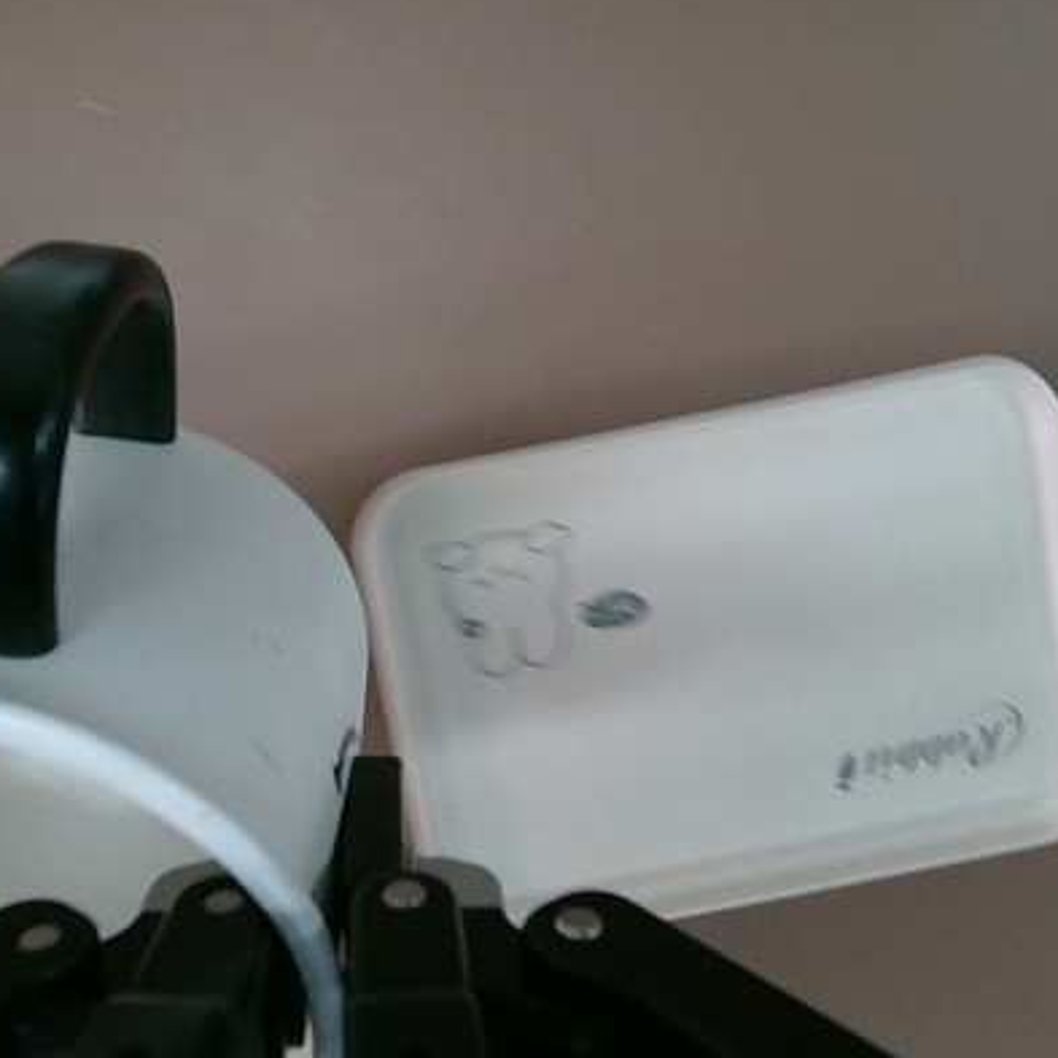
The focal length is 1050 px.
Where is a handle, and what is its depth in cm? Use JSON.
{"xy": [65, 337], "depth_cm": 10.9}
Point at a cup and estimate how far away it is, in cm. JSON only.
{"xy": [71, 682], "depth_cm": 10.7}
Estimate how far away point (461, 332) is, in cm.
44.1
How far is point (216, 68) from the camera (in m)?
0.428
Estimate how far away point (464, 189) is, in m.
0.434
